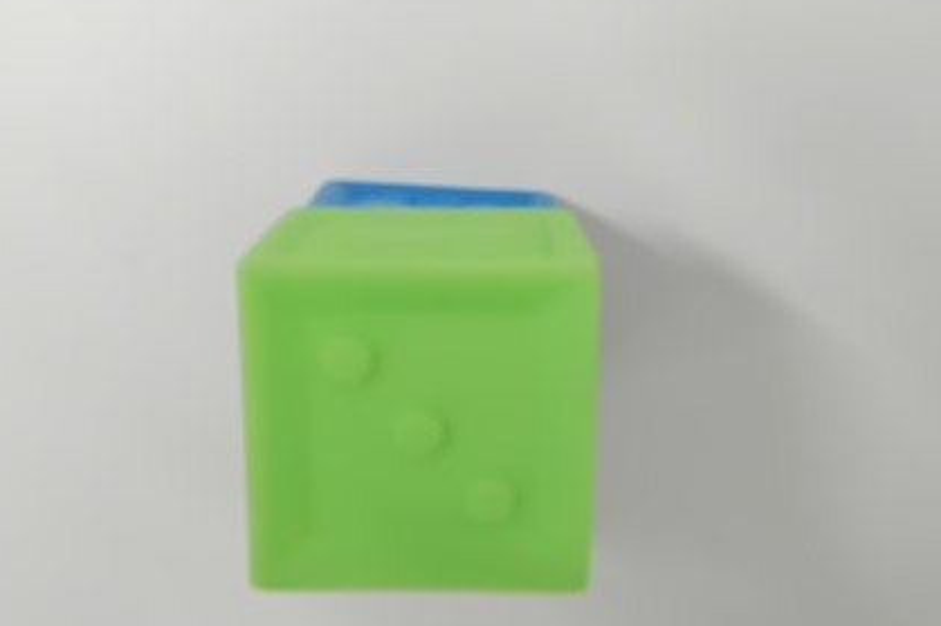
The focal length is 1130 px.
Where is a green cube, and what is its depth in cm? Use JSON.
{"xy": [414, 404], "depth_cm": 17.0}
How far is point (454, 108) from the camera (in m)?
0.26
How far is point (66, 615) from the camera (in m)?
0.29
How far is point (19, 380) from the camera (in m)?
0.28
